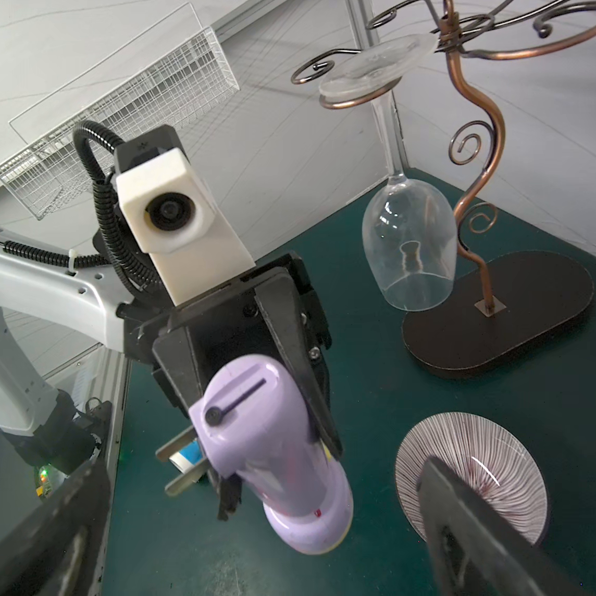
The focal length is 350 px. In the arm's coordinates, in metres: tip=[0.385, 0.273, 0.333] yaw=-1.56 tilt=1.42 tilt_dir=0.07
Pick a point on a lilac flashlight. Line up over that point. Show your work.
Lilac flashlight: at (268, 411)
Going straight down, the gripper lands: below the image
Gap right in the image ≈ -0.002 m
Gap up in the image ≈ 0.027 m
Image right, in the arm's axes = (cos(yaw), sin(yaw)) = (cos(-1.56), sin(-1.56)) = (0.011, -1.000)
Image up, in the arm's axes = (-sin(yaw), cos(yaw)) = (1.000, 0.011)
Move = gap right × image right + gap up × image up = -0.002 × (0.011, -1.000) + 0.027 × (1.000, 0.011) = (0.027, 0.002) m
New position = tip + move = (0.385, 0.273) + (0.027, 0.002) = (0.412, 0.275) m
Distance to move = √(0.027² + 0.002²) = 0.027 m
Already lined up (within 0.02 m)? 0.027 ≥ 0.02, so no
